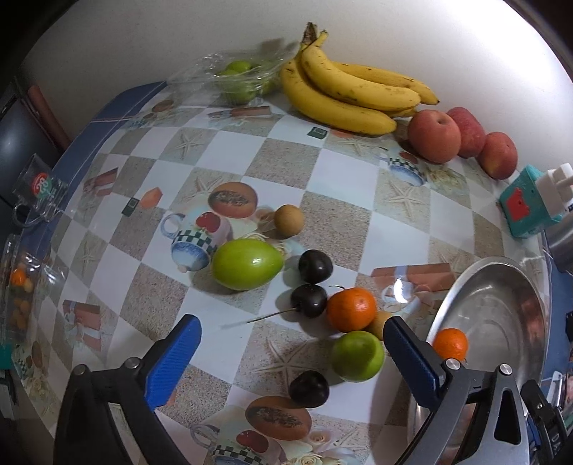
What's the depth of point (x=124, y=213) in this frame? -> 20.8 cm.
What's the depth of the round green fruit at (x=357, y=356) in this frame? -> 11.3 cm.
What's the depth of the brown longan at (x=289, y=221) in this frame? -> 17.5 cm.
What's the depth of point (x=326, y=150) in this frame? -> 22.4 cm.
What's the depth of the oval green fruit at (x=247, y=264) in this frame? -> 15.1 cm.
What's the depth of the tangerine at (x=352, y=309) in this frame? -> 13.7 cm.
